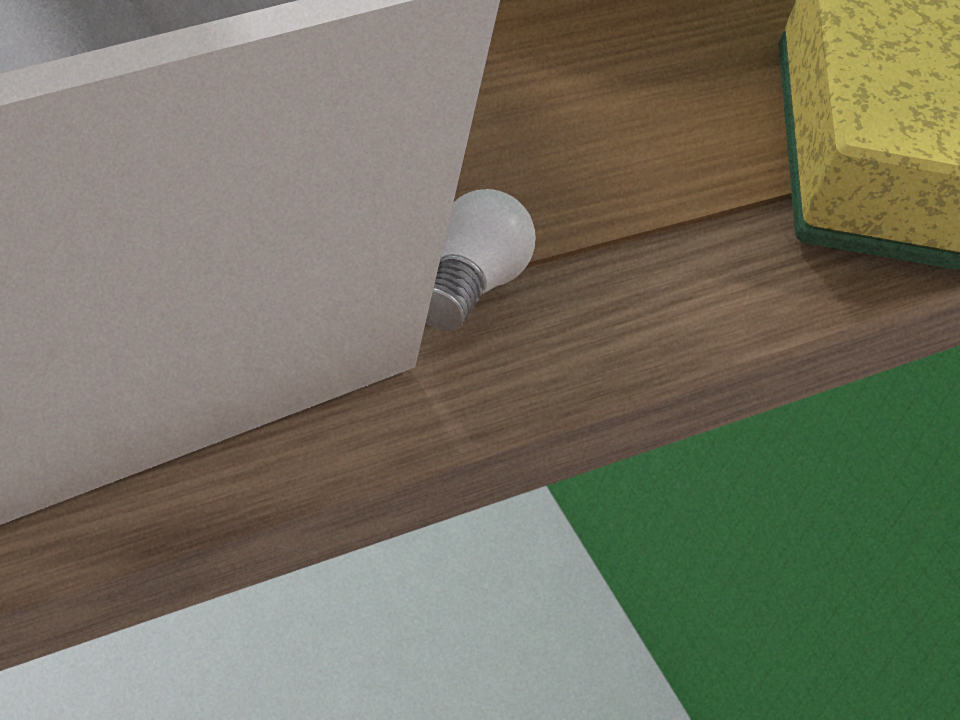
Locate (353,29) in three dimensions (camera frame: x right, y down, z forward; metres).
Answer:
(-0.023, -0.061, 0.295)

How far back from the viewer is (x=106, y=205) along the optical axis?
0.963 ft

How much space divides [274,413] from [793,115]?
194 mm

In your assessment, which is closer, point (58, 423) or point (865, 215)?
point (58, 423)

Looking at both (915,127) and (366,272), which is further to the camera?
(915,127)

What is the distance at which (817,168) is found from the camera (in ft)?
1.448

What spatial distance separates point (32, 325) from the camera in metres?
0.307

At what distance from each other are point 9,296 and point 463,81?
0.099 m

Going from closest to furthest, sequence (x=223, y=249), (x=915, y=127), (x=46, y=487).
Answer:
(x=223, y=249), (x=46, y=487), (x=915, y=127)

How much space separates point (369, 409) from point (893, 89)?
0.175 metres

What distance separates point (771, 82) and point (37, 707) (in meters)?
0.850

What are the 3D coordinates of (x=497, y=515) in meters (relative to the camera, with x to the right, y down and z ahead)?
(0.015, 0.130, 1.339)

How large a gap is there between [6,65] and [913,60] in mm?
253

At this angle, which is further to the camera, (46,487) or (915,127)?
(915,127)

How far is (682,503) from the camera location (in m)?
1.173

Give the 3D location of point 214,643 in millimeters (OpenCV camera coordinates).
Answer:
(-202, 216, 1217)

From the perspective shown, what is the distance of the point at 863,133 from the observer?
1.410ft

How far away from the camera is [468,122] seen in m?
0.336

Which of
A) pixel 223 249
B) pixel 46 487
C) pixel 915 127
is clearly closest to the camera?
pixel 223 249

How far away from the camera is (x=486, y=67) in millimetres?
477

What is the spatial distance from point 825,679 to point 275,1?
799 millimetres

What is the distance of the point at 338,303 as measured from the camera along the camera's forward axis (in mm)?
359

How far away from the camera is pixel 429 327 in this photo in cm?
41.1
